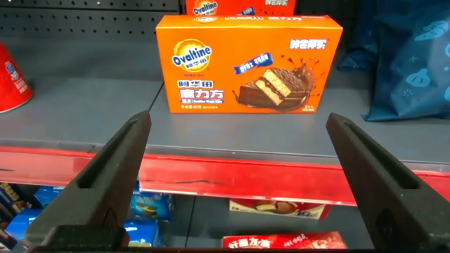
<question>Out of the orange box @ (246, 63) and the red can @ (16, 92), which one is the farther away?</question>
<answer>The red can</answer>
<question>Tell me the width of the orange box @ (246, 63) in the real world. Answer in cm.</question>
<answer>10.5 cm</answer>
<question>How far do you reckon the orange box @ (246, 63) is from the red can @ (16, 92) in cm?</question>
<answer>28.5 cm</answer>
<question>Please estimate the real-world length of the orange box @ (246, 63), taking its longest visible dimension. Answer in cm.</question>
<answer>17.7 cm</answer>
